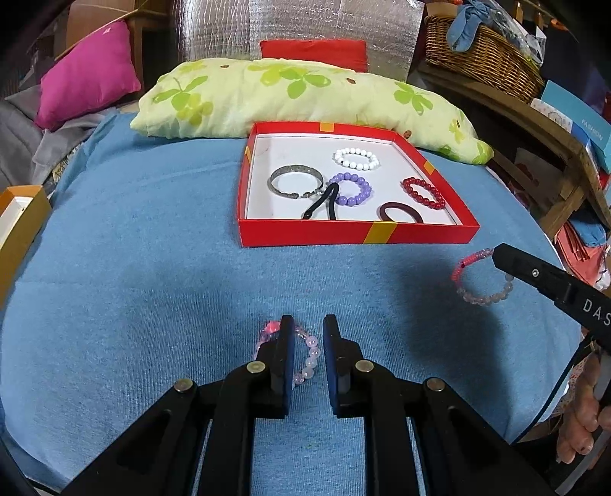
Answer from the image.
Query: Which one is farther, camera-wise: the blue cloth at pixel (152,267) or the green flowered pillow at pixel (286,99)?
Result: The farther one is the green flowered pillow.
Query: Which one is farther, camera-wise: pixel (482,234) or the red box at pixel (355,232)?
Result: The farther one is pixel (482,234).
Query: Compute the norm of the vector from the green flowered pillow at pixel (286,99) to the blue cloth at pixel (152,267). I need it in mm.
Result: Just about 318 mm.
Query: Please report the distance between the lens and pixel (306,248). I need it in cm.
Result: The camera is 20.3 cm from pixel (306,248).
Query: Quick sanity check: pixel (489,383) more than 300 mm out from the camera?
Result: no
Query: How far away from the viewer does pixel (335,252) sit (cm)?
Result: Approximately 20.3 cm.
